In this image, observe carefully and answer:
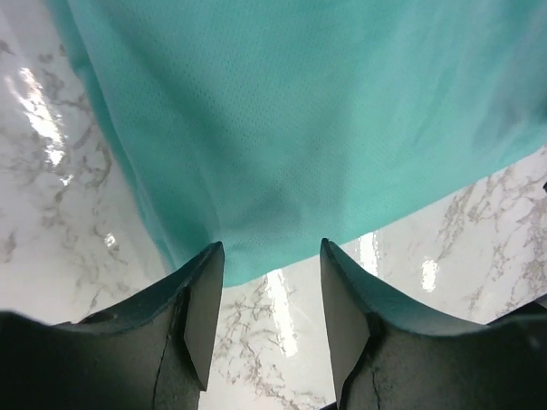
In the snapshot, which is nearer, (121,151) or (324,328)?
(121,151)

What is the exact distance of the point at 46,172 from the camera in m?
0.137

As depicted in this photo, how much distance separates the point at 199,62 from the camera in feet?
0.424

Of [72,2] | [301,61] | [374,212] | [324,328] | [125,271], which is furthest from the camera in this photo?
[324,328]

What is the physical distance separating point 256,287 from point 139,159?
0.099 meters

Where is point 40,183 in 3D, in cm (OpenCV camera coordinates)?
(-9.2, -0.9, 13.8)

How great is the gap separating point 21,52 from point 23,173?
4.4 cm

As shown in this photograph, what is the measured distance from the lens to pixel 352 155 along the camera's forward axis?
0.175 metres

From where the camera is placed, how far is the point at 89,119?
13.5cm

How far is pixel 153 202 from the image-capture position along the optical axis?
151 mm

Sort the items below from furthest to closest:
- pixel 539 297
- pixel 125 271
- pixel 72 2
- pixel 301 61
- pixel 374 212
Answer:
pixel 539 297 → pixel 374 212 → pixel 125 271 → pixel 301 61 → pixel 72 2

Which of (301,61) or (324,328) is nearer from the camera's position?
(301,61)

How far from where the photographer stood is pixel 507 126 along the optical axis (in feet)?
0.704

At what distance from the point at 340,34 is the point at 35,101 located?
0.119m

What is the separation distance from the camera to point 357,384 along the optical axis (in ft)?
0.277

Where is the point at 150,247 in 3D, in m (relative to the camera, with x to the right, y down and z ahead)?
(-0.058, 0.020, 0.168)

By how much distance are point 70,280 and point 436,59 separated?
201 millimetres

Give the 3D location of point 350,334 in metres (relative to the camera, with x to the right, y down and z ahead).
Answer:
(0.020, 0.034, 0.091)

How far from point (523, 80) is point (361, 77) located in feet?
0.378

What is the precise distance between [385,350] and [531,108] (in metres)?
0.222

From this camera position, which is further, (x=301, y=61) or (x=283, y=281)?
(x=283, y=281)

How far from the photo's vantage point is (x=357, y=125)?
16.8 cm

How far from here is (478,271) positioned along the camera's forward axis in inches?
11.15
